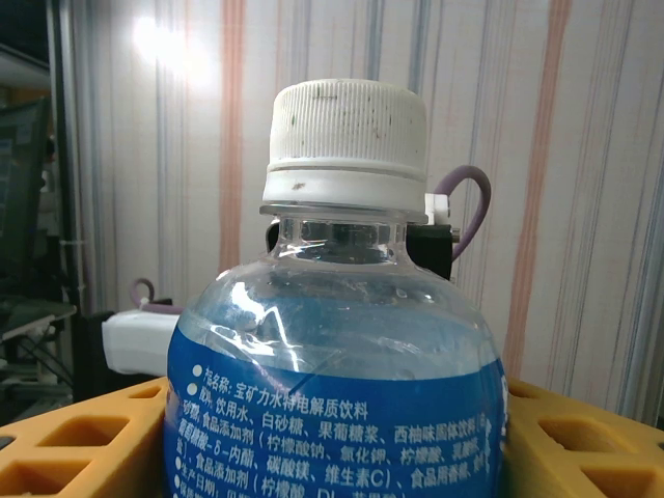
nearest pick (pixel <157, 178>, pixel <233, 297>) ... pixel <233, 297>
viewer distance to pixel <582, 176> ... 70.7 centimetres
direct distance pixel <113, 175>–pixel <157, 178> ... 7.2 centimetres
